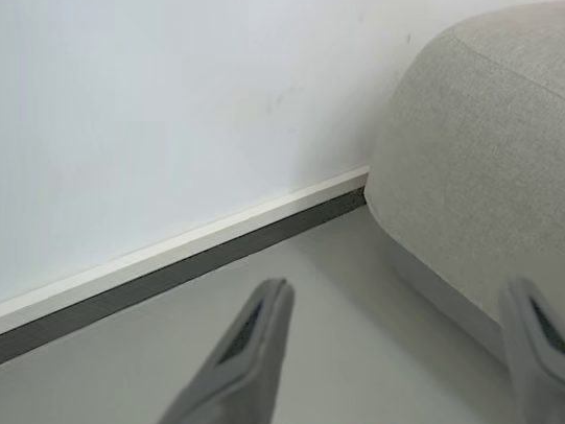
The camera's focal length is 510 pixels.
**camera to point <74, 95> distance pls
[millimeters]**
Depth: 455 millimeters.

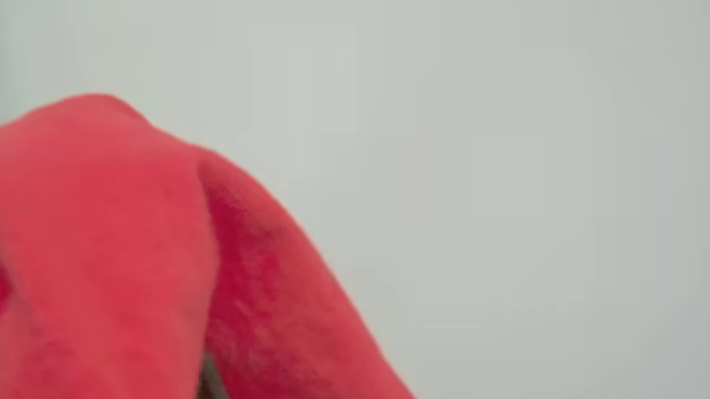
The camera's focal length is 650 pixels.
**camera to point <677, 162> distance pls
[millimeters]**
Depth: 510 millimeters.

